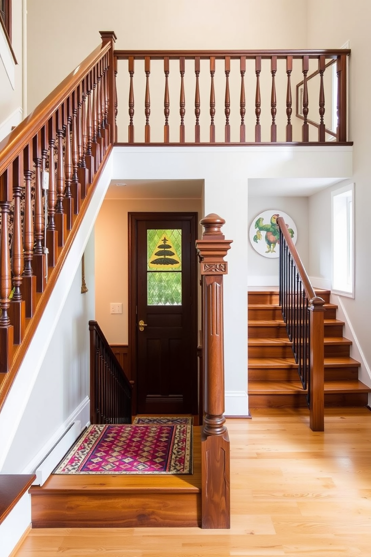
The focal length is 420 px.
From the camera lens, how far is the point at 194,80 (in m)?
5.69

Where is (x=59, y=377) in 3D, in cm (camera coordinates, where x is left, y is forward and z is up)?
(91, 303, -72)

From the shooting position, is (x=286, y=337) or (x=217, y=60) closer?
(x=286, y=337)

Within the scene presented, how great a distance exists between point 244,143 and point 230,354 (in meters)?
1.93

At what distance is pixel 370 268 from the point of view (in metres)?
3.76

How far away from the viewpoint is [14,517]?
209cm

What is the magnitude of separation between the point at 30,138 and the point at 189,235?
3.91m

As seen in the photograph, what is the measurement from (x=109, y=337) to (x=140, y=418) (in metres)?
1.14

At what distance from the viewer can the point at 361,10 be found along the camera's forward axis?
4016 mm

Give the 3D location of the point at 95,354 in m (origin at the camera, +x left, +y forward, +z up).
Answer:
(0.83, 3.89, -0.70)

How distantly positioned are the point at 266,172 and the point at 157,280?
2.32 m

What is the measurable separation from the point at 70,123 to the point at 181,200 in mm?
3173

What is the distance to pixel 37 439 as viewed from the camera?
101 inches

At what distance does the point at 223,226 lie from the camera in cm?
389

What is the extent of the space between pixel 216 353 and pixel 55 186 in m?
1.44

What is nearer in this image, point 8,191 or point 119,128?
point 8,191

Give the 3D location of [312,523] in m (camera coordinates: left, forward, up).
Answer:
(-0.68, 2.24, -1.31)

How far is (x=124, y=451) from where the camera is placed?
2.72 metres

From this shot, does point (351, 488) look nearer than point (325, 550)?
No

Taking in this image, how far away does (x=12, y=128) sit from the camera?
9.88 ft

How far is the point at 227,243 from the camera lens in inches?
90.4

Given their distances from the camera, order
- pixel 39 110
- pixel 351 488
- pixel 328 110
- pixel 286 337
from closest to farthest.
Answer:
pixel 39 110 → pixel 351 488 → pixel 286 337 → pixel 328 110

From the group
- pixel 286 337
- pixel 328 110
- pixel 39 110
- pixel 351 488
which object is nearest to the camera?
pixel 39 110
